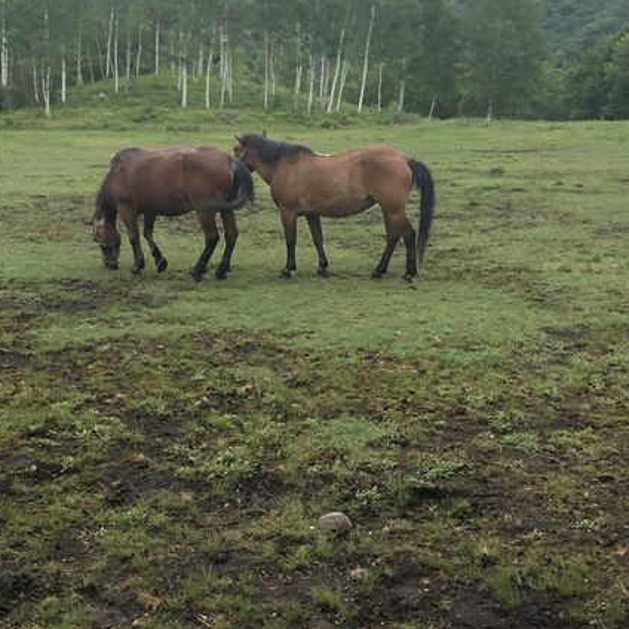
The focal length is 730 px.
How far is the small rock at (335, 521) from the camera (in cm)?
410.5
